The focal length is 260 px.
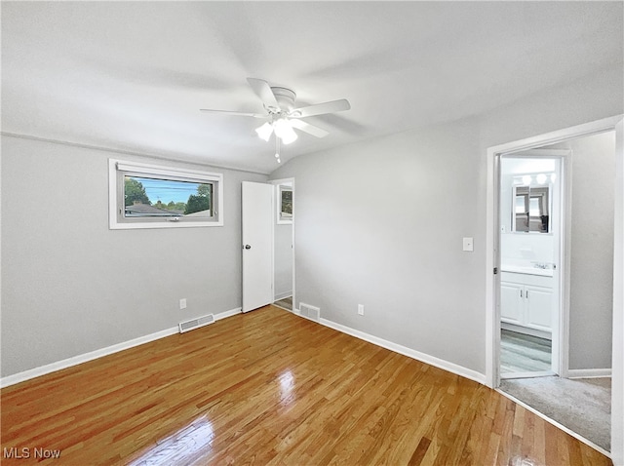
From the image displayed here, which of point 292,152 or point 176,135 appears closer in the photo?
point 176,135

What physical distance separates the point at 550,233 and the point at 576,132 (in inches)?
86.3

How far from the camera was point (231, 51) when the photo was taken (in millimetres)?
1456

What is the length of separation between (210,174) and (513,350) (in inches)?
169

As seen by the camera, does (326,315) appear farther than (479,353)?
Yes

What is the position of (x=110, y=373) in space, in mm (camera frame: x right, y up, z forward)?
(-1902, -1331, 2418)

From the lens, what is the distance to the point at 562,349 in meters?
2.37

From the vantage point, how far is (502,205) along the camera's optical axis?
3670mm

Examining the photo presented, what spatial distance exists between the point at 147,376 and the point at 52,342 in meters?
1.00

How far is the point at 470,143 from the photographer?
2.28m

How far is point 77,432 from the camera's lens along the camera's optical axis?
1.75m

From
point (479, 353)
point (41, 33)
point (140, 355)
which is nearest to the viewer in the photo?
point (41, 33)

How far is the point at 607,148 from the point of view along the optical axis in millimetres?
2246

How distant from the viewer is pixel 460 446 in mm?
1621

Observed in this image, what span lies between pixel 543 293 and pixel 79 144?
531 centimetres

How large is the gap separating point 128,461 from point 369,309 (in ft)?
7.85

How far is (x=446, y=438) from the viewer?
169cm

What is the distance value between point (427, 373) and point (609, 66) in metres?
2.57

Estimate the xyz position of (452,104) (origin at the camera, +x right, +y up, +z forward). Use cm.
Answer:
(115, 105, 209)

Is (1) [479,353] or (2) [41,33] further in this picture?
(1) [479,353]

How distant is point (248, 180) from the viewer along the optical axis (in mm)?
4031

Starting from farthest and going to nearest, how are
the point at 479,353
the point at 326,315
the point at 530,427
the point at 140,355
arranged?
the point at 326,315, the point at 140,355, the point at 479,353, the point at 530,427

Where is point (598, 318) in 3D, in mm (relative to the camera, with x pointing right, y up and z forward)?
(2562, -764, 2291)
